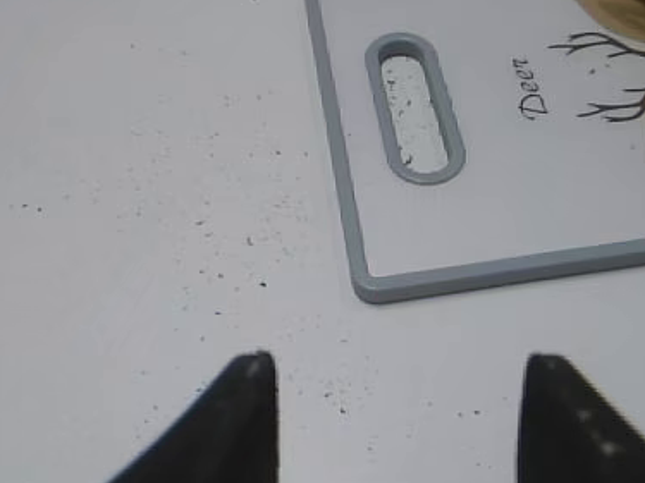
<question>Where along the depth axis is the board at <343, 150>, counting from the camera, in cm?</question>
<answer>41.4</answer>
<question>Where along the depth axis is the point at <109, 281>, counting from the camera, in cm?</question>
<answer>38.6</answer>
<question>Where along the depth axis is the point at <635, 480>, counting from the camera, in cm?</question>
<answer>8.4</answer>
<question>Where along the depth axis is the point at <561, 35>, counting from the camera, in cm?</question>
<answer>44.5</answer>
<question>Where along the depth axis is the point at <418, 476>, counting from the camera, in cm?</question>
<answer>32.7</answer>
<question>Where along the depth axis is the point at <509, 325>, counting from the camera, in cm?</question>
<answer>36.1</answer>
